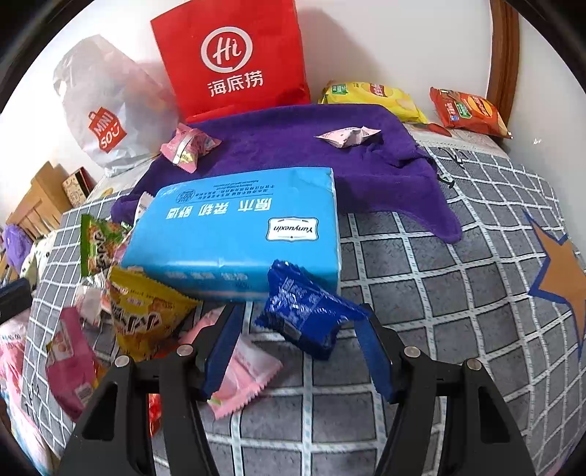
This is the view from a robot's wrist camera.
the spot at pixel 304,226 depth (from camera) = 12 centimeters.
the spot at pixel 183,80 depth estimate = 26 centimeters.
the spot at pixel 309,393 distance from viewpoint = 12 centimeters.
